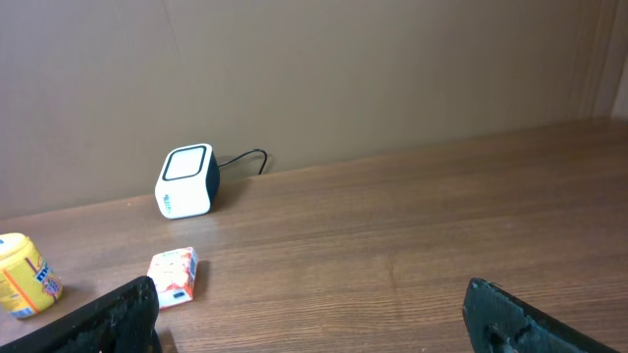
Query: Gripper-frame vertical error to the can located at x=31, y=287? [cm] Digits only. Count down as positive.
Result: 20.7
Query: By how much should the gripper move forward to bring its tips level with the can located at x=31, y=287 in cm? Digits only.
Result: 21.3
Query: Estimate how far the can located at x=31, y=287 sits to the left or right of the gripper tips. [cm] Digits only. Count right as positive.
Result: -33.5
